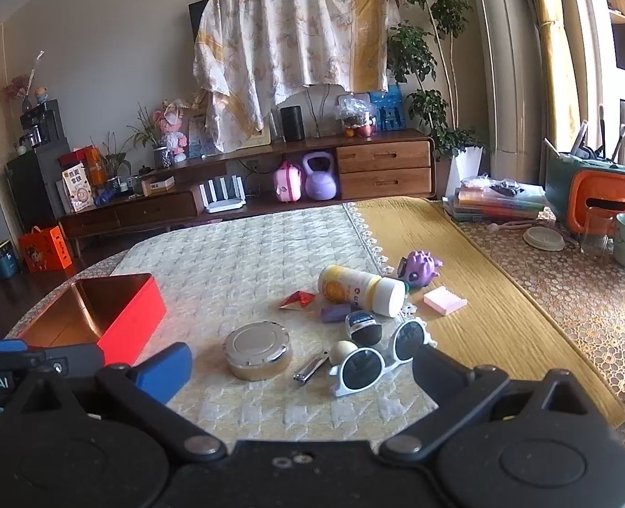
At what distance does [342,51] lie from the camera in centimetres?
169.4

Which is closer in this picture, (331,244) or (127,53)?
(331,244)

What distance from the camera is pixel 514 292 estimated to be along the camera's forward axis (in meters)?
0.412

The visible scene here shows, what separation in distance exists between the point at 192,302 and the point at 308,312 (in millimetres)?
188

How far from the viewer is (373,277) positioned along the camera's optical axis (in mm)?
412

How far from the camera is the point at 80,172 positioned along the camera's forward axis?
201.0 cm

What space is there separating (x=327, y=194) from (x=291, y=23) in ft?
3.396

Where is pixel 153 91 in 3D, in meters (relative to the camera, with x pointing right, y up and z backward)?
(-1.043, 1.085, -1.907)

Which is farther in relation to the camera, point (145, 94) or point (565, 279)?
point (145, 94)

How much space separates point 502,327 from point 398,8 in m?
1.922

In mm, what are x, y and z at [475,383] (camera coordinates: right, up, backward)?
(43, -33, -78)

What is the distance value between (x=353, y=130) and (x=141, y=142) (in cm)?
142.4

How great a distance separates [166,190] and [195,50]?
0.871 m

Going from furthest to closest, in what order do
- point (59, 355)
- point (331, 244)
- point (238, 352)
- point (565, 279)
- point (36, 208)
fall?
point (36, 208)
point (331, 244)
point (565, 279)
point (238, 352)
point (59, 355)

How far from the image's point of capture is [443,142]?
165.3 centimetres

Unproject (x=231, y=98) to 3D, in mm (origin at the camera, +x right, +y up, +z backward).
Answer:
(-472, 921, -1843)

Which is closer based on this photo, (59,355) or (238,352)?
(59,355)

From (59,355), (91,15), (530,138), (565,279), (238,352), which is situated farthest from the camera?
(91,15)

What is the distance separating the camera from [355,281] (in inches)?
16.35

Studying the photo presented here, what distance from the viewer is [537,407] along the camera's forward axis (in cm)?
6.1

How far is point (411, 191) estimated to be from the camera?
1800 mm

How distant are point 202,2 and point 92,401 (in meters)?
2.290

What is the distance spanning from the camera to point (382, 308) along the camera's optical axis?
393 mm
